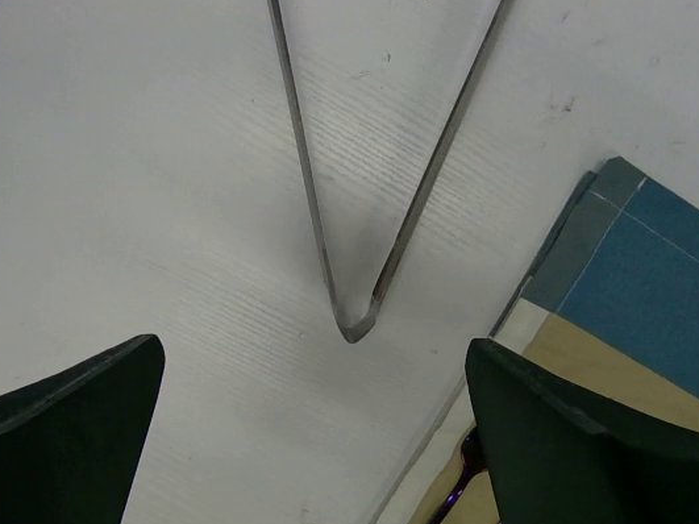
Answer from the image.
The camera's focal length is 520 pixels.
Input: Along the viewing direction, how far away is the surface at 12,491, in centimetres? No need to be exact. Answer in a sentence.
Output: Measured from the camera, the surface at 12,491 is 8 cm away.
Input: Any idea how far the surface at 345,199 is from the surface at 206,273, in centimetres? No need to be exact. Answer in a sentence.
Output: The surface at 345,199 and the surface at 206,273 are 9 cm apart.
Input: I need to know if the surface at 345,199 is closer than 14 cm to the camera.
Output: No.
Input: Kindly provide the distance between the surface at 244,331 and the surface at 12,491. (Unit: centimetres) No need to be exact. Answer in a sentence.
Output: The vector from the surface at 244,331 to the surface at 12,491 has a length of 21 cm.
